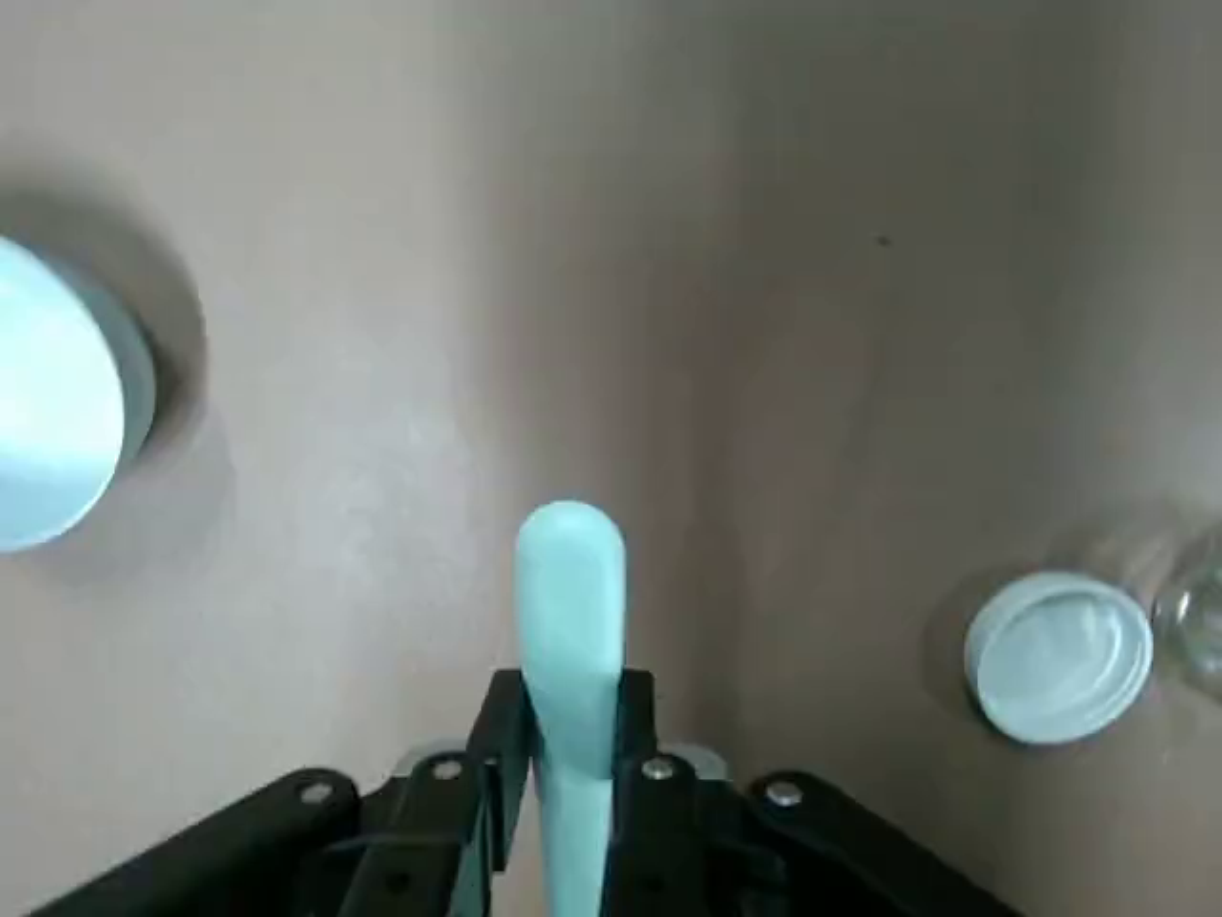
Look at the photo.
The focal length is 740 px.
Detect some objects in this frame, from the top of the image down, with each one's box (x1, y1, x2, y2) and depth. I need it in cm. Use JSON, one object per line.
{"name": "white cup", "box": [0, 237, 157, 552], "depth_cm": 30.0}
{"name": "white round lid", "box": [964, 571, 1153, 745], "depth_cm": 35.8}

